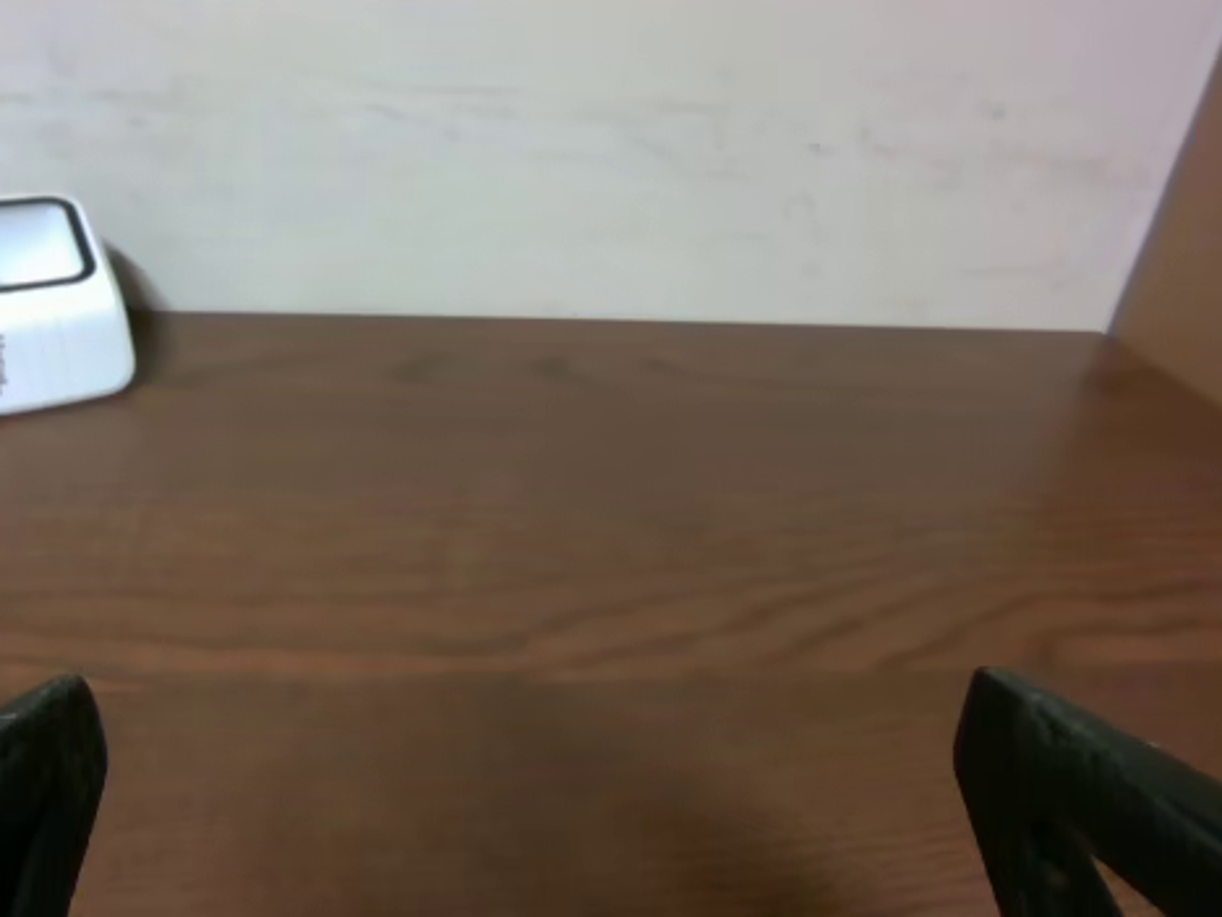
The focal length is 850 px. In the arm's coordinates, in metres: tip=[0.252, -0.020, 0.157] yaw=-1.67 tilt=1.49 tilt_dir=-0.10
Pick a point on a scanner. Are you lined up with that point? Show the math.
Scanner: pixel (27, 301)
Spot straight below the gripper: below the image
Error right in the image ≈ -0.258 m
Error up in the image ≈ 0.356 m
Image right, in the arm's axes = (cos(yaw), sin(yaw)) = (cos(-1.67), sin(-1.67)) = (-0.099, -0.995)
Image up, in the arm's axes = (-sin(yaw), cos(yaw)) = (0.995, -0.099)
Move = error right × image right + error up × image up = -0.258 × (-0.099, -0.995) + 0.356 × (0.995, -0.099) = (0.380, 0.221) m
Goal = tip + move = (0.252, -0.020) + (0.380, 0.221) = (0.632, 0.201) m
Length of the move = √(0.380² + 0.221²) = 0.440 m
Lined up (within 0.02 m)? 0.440 ≥ 0.02, so no
